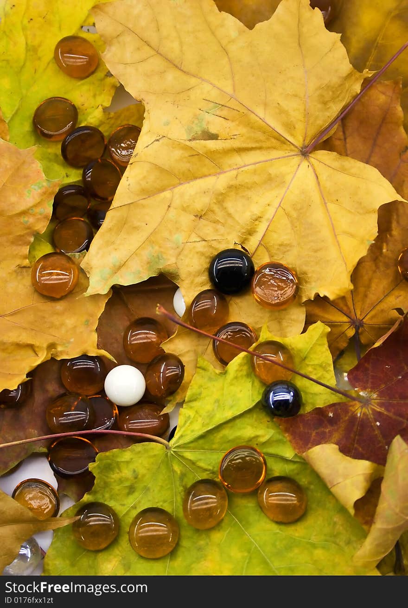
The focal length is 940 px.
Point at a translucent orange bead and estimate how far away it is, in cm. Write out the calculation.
Position in the image: (153, 533)
Edges: (143, 557), (163, 508)
Size in pixels = √((163 − 143)² + (557 − 508)²) = 53 px
Real size ≈ 1.9 cm
Depth = focal length × real size ÷ size in pixels = 940 × 1.9 ÷ 53 = 33.7 cm
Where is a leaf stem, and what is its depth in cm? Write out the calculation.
Position in the image: (258, 355)
Edges: (158, 311), (364, 402)
Size in pixels = √((364 − 158)² + (402 − 311)²) = 225 px
Real size ≈ 8.3 cm
Depth = focal length × real size ÷ size in pixels = 940 × 8.3 ÷ 225 = 34.7 cm
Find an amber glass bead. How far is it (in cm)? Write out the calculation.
Position in the image: (95, 526)
Edges: (86, 548), (104, 502)
Size in pixels = √((104 − 86)² + (548 − 502)²) = 49 px
Real size ≈ 1.8 cm
Depth = focal length × real size ÷ size in pixels = 940 × 1.8 ÷ 49 = 34.5 cm
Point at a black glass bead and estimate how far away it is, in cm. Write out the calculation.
Position in the image: (231, 271)
Edges: (214, 285), (249, 256)
Size in pixels = √((249 − 214)² + (285 − 256)²) = 45 px
Real size ≈ 1.8 cm
Depth = focal length × real size ÷ size in pixels = 940 × 1.8 ÷ 45 = 37.6 cm
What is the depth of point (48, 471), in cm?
38.5
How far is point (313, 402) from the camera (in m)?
0.36
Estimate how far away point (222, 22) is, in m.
0.35
